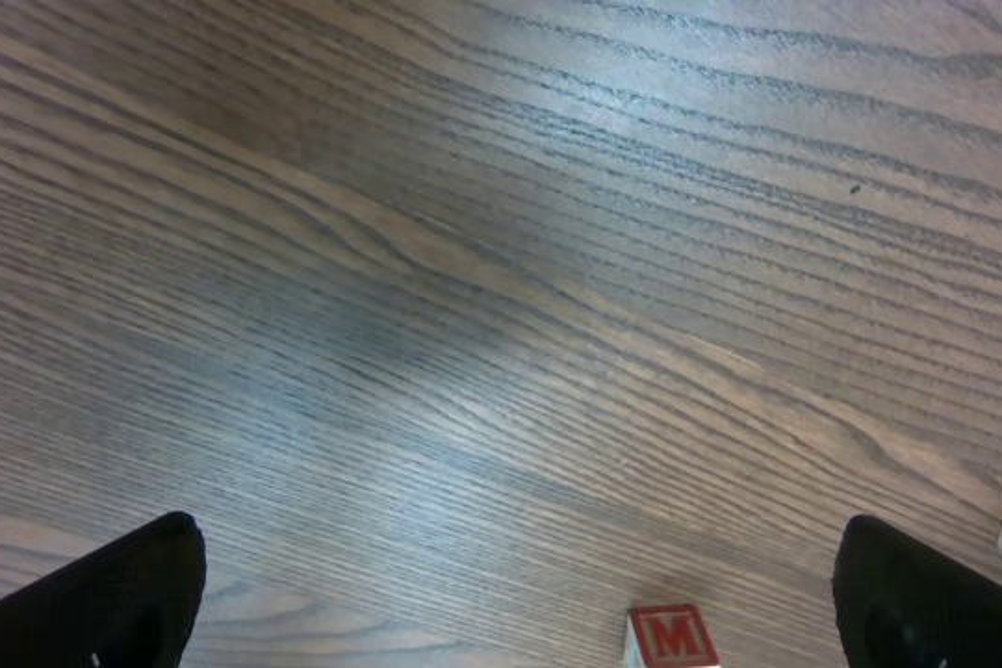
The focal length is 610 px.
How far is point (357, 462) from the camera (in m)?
0.217
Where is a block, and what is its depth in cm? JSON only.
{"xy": [667, 641], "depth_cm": 25.0}
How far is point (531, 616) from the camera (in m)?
0.255
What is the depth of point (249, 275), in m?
0.187
